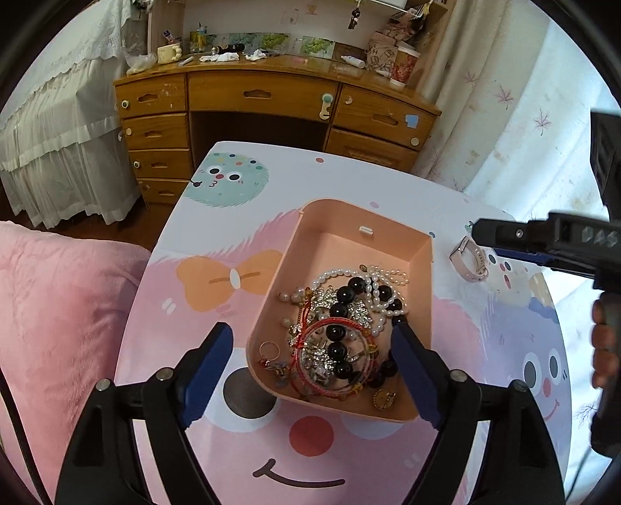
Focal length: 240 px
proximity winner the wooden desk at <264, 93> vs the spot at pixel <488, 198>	The spot at pixel <488, 198>.
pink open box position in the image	<310, 232>
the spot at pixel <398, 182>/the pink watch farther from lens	The spot at pixel <398, 182>.
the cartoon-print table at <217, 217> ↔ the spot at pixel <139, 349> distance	0.16 m.
